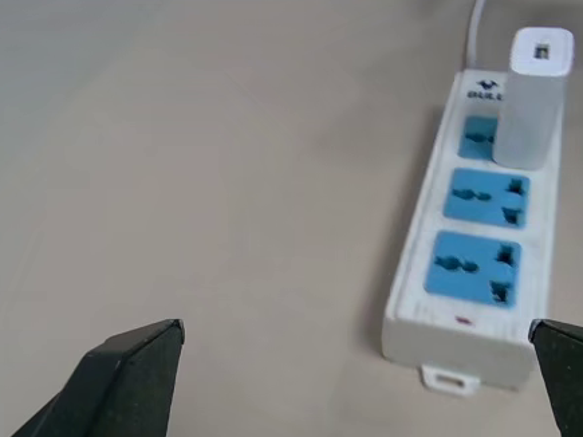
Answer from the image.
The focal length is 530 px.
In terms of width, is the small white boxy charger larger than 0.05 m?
No
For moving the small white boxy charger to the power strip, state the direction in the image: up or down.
down
